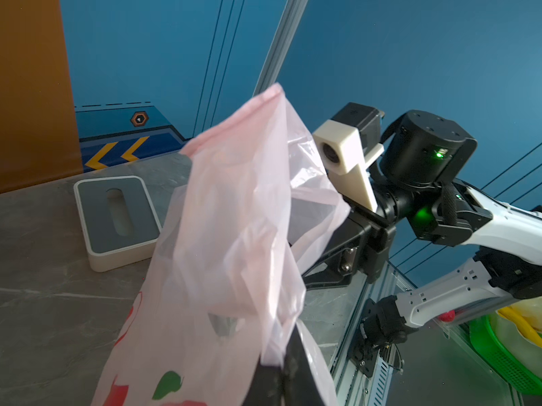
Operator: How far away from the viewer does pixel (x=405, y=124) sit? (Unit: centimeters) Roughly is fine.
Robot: Pixel (x=405, y=124) sits about 21 cm away.
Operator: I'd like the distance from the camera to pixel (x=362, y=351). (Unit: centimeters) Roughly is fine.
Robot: The depth is 57 cm.
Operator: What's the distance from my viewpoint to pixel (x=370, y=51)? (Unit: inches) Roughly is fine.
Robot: The camera is 26 in from pixel (x=370, y=51).
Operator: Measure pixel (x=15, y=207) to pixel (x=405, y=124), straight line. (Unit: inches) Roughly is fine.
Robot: ~27 in
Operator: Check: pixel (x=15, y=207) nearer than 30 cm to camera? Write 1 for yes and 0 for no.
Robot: 0
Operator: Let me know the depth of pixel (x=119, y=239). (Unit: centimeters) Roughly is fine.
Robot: Estimated at 45 cm.
